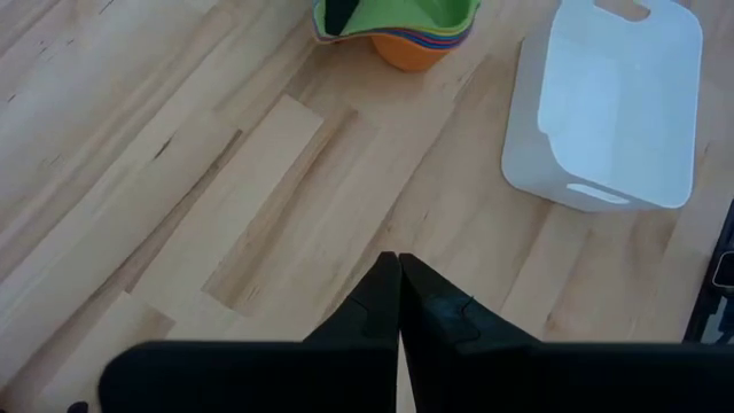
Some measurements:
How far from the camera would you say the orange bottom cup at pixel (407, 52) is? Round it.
That's 32 centimetres.
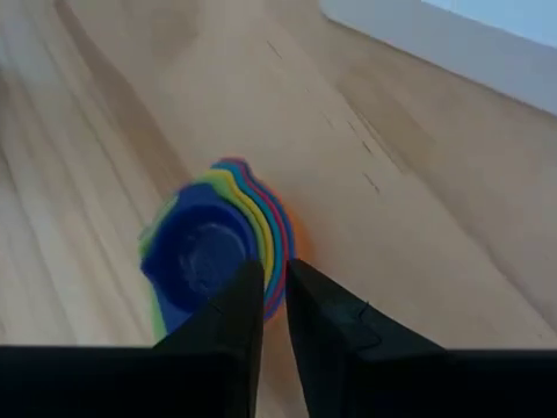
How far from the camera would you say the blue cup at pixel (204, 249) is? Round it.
That's 18 centimetres.
